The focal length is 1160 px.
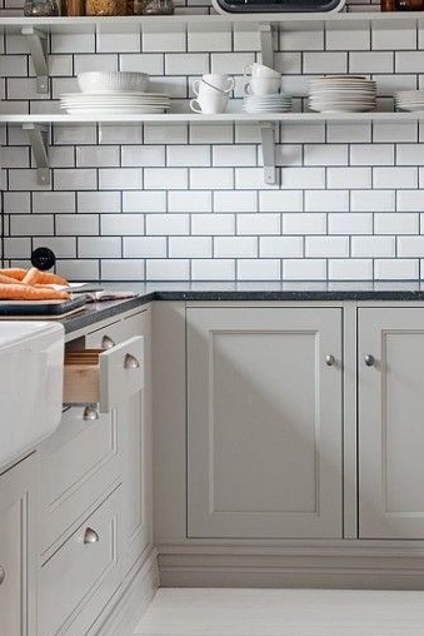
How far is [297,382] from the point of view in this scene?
369cm

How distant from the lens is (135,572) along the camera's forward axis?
3.48 meters

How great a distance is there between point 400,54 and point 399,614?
1.94 meters

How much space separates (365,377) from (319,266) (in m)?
0.66

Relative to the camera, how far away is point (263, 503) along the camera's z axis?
3.73 m

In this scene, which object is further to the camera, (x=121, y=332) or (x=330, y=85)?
(x=330, y=85)

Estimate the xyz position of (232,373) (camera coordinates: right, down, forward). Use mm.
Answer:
(64, 176, 3713)

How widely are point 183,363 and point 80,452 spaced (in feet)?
3.15

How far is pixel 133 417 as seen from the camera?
3.45 meters

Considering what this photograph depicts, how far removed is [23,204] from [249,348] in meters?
1.14

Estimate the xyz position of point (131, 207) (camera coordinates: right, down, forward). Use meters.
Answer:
(-0.29, -0.41, 4.26)

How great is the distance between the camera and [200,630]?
3.38m

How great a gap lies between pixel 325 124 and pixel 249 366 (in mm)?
1002

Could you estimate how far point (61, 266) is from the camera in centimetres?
433

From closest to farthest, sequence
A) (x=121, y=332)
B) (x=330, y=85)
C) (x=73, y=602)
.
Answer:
(x=73, y=602) → (x=121, y=332) → (x=330, y=85)

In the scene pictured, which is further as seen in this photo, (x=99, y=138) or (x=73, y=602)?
(x=99, y=138)

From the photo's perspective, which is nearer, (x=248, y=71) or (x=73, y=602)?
(x=73, y=602)

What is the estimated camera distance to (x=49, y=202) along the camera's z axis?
4.30 m

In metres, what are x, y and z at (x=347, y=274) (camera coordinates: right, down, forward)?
(0.49, -0.16, 4.18)

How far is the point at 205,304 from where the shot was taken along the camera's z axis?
3707 mm

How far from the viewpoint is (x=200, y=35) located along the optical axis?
418cm

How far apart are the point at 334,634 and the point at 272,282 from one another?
126 centimetres

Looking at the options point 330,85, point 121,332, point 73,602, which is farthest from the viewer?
point 330,85
